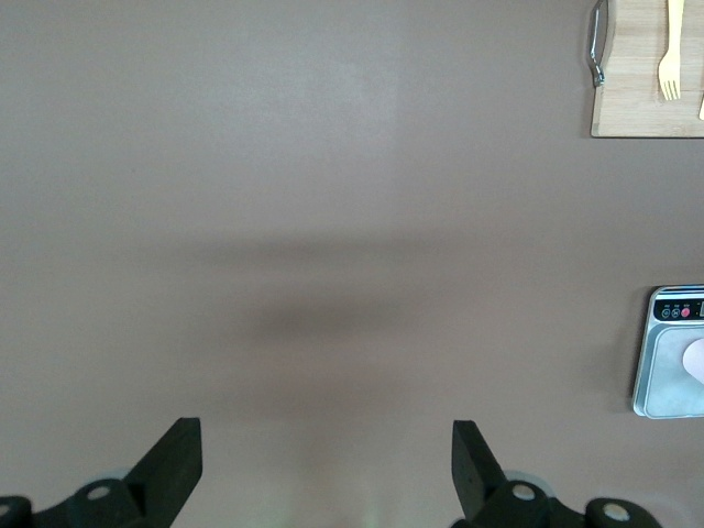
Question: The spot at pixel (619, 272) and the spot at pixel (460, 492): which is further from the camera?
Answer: The spot at pixel (619, 272).

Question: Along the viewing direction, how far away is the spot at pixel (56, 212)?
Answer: ~50.6 cm.

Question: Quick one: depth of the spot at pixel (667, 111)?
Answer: ~52.6 cm.

